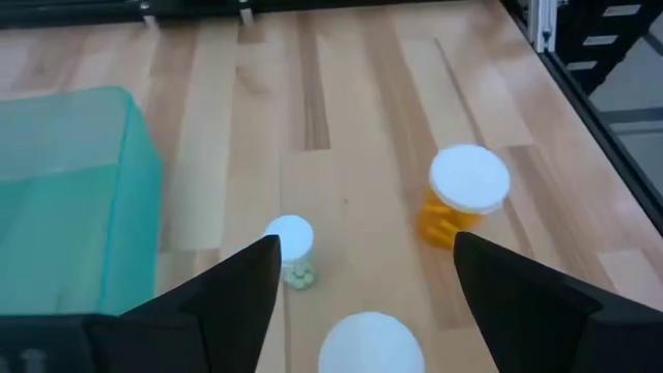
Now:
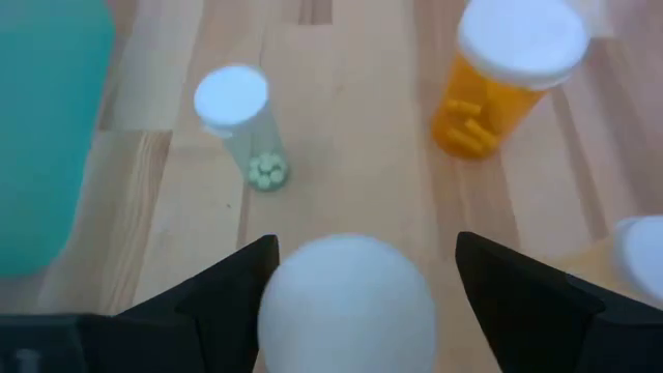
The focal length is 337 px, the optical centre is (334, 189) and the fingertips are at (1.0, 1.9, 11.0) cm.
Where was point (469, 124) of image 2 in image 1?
[443, 224]
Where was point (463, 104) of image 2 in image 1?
[437, 208]
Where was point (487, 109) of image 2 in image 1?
[454, 212]
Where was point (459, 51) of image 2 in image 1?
[429, 186]
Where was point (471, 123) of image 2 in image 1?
[444, 223]
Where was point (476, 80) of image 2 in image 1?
[443, 204]
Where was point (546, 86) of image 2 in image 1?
[489, 210]
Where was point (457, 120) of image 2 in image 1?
[434, 220]
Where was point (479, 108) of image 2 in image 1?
[448, 211]
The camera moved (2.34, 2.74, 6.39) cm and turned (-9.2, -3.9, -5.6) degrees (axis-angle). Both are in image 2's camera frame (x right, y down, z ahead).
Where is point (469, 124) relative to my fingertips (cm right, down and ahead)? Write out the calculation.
In image 1: (443, 224)
Lens distortion: small
With the camera's turn undone = (443, 224) rotated by (9.2, 3.9, 5.6) degrees = (467, 182)
Parallax in y = 182 - 124 = 58 px
Pixels from centre = 182 - 189 = -7 px
Depth = (focal length * move down - pixels from centre * move ahead) / parallax = (337 * 2.74 - (-7) * 6.39) / 58 = (923.38 - (-44.73)) / 58 = 968.11 / 58 = 16.7 cm
Right of the camera = (x - centre x) * depth / focal length = (469 - 334) * 16.7 / 337 = 6.7 cm
Down from the camera = (y - centre y) * depth / focal length = (124 - 189) * 16.7 / 337 = -3.2 cm
From the fingertips = (right, down, depth) - fingertips = (6.7, -3.2, 16.7) - (1.0, 1.9, 11.0) = (5.7, -5.1, 5.7) cm
If I closed now, would that point be between the fingertips? no
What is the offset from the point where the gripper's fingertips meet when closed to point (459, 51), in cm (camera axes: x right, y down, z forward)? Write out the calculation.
In image 1: (429, 186)
Lens distortion: small
With the camera's turn undone = (429, 186) rotated by (9.2, 3.9, 5.6) degrees = (458, 142)
Parallax in y = 142 - 51 = 91 px
Pixels from centre = 142 - 189 = -47 px
Depth = (focal length * move down - pixels from centre * move ahead) / parallax = (337 * 2.74 - (-47) * 6.39) / 91 = (923.38 - (-300.33)) / 91 = 1223.71 / 91 = 13.4 cm
Right of the camera = (x - centre x) * depth / focal length = (459 - 334) * 13.4 / 337 = 5.0 cm
Down from the camera = (y - centre y) * depth / focal length = (51 - 189) * 13.4 / 337 = -5.5 cm
From the fingertips = (right, down, depth) - fingertips = (5.0, -5.5, 13.4) - (1.0, 1.9, 11.0) = (4.0, -7.4, 2.4) cm
If I closed now, would that point be between the fingertips? no
